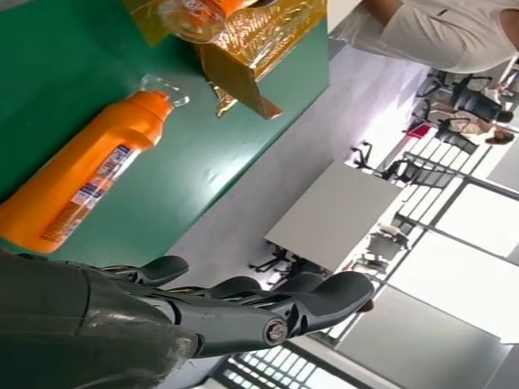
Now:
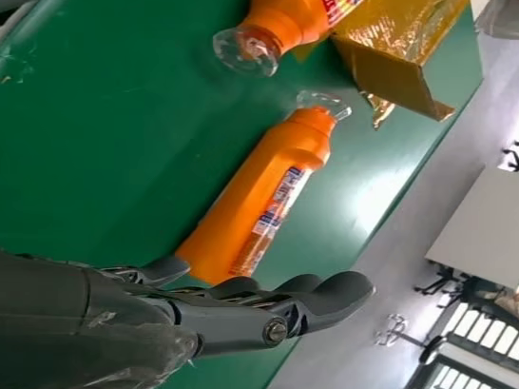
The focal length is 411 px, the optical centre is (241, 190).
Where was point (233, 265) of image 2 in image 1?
[46, 231]
